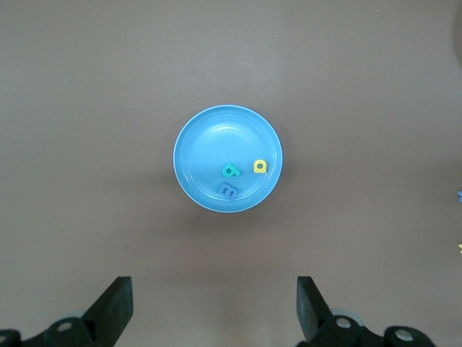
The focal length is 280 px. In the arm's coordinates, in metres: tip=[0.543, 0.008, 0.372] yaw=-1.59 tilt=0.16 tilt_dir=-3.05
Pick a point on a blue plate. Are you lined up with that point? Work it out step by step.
Blue plate: at (228, 150)
Going straight down, the gripper lands at: (224, 160)
Offset right in the picture ≈ 0.010 m
Offset up in the picture ≈ 0.019 m
Picture right, in the arm's axes = (cos(yaw), sin(yaw)) = (cos(-1.59), sin(-1.59)) = (-0.019, -1.000)
Picture up, in the arm's axes = (-sin(yaw), cos(yaw)) = (1.000, -0.019)
Move = offset right × picture right + offset up × picture up = 0.010 × (-0.019, -1.000) + 0.019 × (1.000, -0.019) = (0.019, -0.010) m
New position = tip + move = (0.543, 0.008) + (0.019, -0.010) = (0.562, -0.002) m
Length of the move = √(0.019² + (-0.010)²) = 0.021 m
Lined up (within 0.02 m)? 0.021 ≥ 0.02, so no
